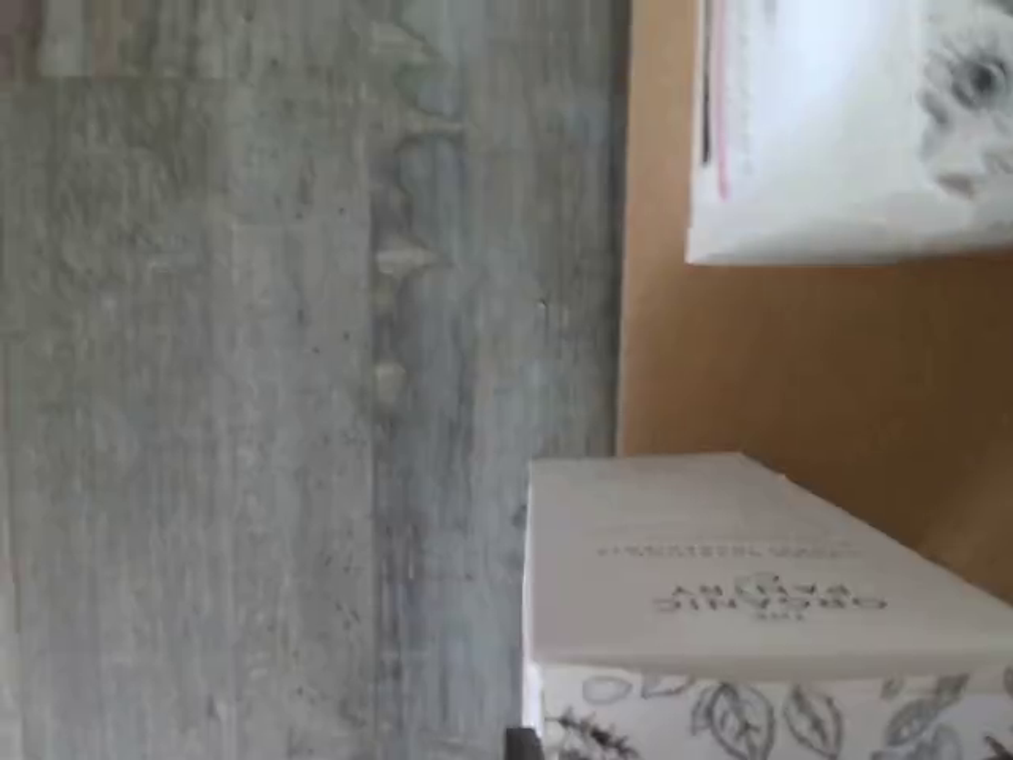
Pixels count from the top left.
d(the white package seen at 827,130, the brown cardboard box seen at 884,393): 17 cm.
